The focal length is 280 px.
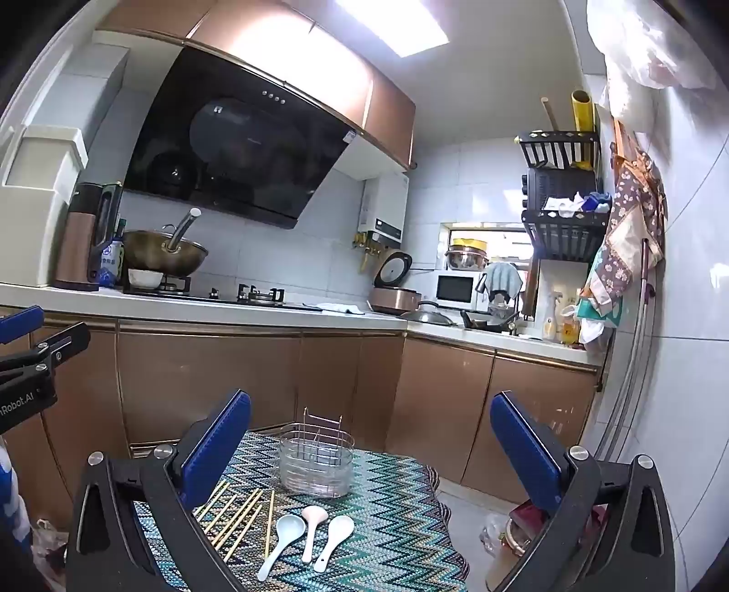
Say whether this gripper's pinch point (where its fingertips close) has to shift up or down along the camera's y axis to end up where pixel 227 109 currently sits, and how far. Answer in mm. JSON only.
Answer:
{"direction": "up", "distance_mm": 767}

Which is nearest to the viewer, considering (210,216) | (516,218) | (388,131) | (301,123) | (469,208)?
(301,123)

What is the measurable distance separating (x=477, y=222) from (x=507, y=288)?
0.588 meters

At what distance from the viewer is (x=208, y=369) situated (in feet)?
2.139

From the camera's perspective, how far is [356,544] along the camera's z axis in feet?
1.171

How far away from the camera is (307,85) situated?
878 millimetres

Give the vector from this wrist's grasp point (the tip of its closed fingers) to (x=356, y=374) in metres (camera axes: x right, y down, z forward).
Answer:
(-0.061, 0.221, 0.993)

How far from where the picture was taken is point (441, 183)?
190.1cm

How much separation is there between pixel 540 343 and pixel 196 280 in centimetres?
147.7

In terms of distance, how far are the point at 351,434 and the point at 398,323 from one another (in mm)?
543

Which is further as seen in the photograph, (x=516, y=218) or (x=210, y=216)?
(x=516, y=218)

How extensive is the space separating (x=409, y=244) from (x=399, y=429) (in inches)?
51.13

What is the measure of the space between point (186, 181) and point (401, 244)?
4.959 ft

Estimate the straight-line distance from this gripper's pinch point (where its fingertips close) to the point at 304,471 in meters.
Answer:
0.458

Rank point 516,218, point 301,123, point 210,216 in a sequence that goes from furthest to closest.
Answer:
point 516,218 → point 210,216 → point 301,123

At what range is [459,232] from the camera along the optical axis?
73.78 inches

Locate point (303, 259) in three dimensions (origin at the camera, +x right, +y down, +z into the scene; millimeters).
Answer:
(-379, -287, 1531)

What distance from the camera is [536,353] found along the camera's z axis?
3.135 feet

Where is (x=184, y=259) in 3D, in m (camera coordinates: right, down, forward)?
(-0.577, -0.160, 0.723)

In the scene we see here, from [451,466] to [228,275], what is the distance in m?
1.383

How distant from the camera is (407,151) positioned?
4.733 ft

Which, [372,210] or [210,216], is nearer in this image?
[210,216]

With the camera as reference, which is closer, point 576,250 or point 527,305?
point 576,250

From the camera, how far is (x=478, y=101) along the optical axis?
1.293 metres

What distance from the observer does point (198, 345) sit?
2.052 ft

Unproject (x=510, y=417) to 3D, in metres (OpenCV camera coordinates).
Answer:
(0.057, 0.044, 0.100)

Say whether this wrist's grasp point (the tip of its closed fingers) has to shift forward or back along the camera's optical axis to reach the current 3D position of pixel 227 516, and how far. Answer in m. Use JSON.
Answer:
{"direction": "forward", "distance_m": 0.222}
